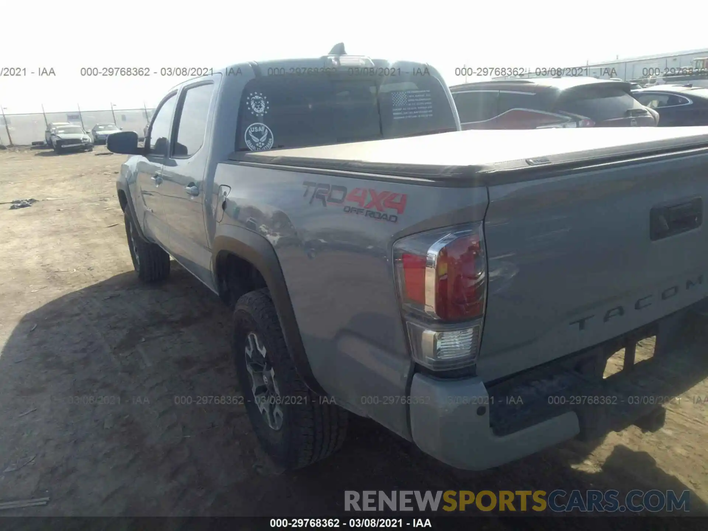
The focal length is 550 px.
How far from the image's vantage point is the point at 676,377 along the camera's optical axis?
225cm

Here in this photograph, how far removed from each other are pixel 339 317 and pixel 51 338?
12.3 feet

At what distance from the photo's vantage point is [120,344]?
4.59 meters

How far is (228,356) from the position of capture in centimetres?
426

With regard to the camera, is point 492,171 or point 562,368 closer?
point 492,171

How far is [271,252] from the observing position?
253 cm

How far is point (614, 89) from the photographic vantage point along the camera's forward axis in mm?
7145

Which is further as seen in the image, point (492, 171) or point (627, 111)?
point (627, 111)

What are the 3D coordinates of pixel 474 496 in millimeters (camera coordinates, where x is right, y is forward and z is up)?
(569, 2609, -1095)

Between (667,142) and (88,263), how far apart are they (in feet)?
22.6

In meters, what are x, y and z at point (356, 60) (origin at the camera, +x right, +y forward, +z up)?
(0.02, 3.77, 1.40)

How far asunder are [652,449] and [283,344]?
1.96 meters

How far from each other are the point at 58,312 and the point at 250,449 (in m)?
3.34

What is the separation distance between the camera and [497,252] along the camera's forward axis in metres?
1.73

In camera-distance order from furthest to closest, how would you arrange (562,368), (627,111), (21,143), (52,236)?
(21,143), (52,236), (627,111), (562,368)

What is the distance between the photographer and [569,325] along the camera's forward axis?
1996 mm

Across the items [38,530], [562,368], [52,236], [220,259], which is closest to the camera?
[562,368]

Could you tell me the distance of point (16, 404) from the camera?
148 inches

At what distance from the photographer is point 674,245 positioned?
217 cm

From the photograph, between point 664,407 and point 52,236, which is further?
point 52,236

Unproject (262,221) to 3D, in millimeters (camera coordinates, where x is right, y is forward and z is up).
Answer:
(-429, 2584, 205)

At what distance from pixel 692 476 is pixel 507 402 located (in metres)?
1.39

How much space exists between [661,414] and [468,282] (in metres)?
1.33
